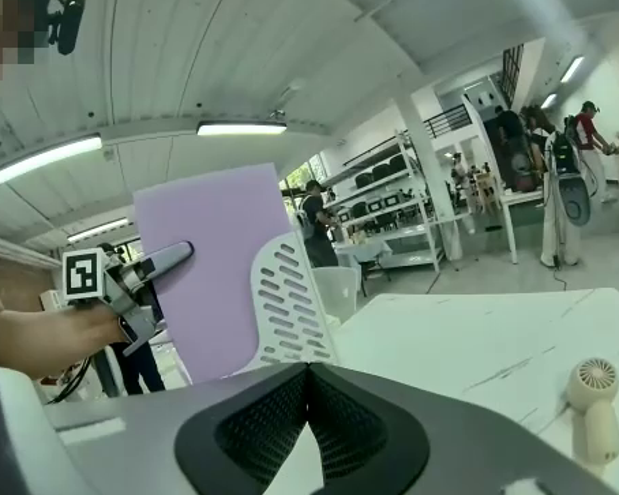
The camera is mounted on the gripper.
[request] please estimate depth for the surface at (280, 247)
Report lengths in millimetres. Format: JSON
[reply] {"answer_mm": 343}
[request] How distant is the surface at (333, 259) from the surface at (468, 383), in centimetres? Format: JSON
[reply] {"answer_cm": 224.6}
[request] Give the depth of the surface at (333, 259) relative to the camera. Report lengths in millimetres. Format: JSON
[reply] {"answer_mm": 2501}
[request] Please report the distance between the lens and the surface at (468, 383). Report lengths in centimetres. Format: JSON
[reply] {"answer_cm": 25.7}
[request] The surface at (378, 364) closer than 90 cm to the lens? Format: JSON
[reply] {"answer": true}
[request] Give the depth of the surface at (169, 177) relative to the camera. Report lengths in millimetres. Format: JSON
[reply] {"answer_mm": 3316}
